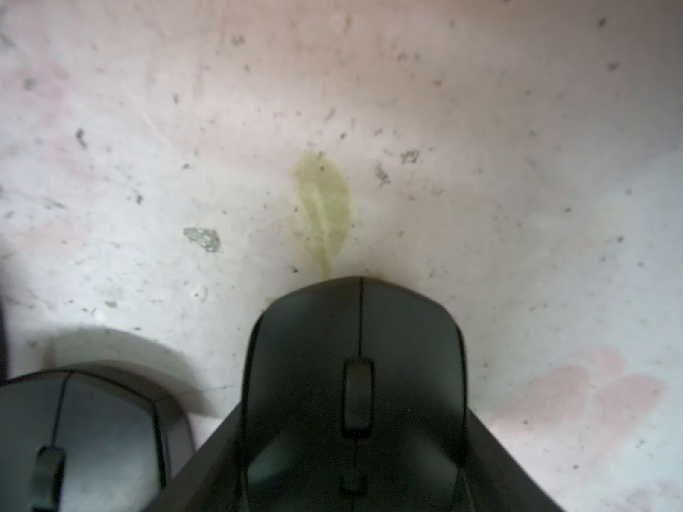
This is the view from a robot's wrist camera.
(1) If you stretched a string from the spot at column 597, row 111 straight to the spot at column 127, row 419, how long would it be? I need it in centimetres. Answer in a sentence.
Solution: The spot at column 597, row 111 and the spot at column 127, row 419 sit about 13.7 cm from each other.
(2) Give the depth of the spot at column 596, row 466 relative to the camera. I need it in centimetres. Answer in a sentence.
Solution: In camera coordinates, the spot at column 596, row 466 has a depth of 10.8 cm.
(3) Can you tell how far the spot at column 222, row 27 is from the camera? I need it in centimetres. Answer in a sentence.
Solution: The estimated depth of the spot at column 222, row 27 from the camera is 6.1 cm.
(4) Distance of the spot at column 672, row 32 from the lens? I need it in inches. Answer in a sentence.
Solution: The spot at column 672, row 32 lies at roughly 2.4 in from the camera.
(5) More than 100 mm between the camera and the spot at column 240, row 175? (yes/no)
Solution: No
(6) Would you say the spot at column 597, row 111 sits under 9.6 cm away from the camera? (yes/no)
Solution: Yes
